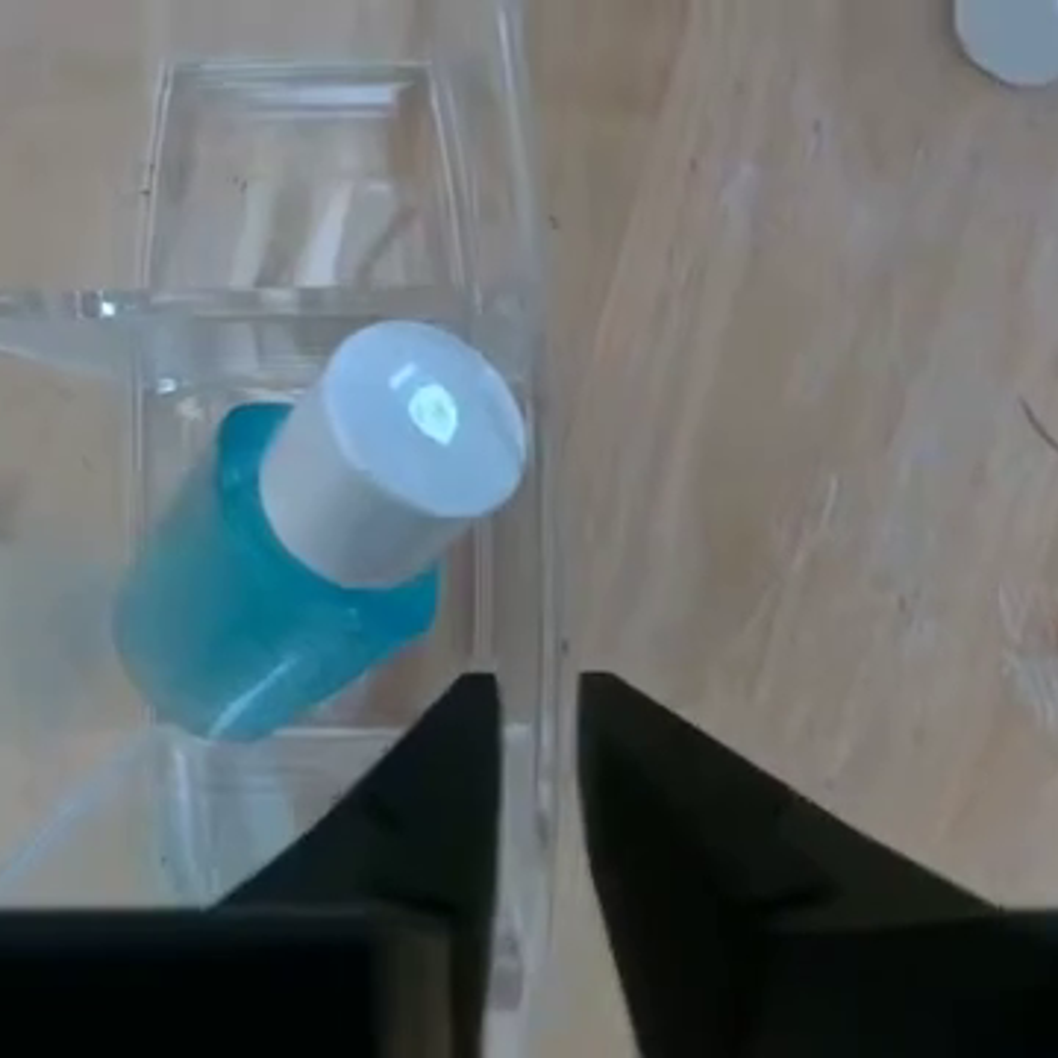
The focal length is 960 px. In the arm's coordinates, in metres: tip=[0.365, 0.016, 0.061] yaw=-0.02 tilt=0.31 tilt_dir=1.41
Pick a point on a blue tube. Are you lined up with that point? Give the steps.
Blue tube: pixel (280, 583)
Spot straight below the gripper: (482, 626)
Error right in the picture: about -0.028 m
Error up in the picture: about 0.014 m
Picture right, in the arm's axes = (cos(yaw), sin(yaw)) = (cos(-0.02), sin(-0.02)) = (1.000, -0.020)
Picture up, in the arm's axes = (-sin(yaw), cos(yaw)) = (0.020, 1.000)
Move = error right * picture right + error up * picture up = -0.028 * (1.000, -0.020) + 0.014 * (0.020, 1.000) = (-0.028, 0.015) m
New position = tip + move = (0.365, 0.016) + (-0.028, 0.015) = (0.337, 0.031) m
Distance to move = sqrt((-0.028)^2 + 0.015^2) = 0.032 m
Lined up (within 0.02 m)? 0.032 >= 0.02, so no
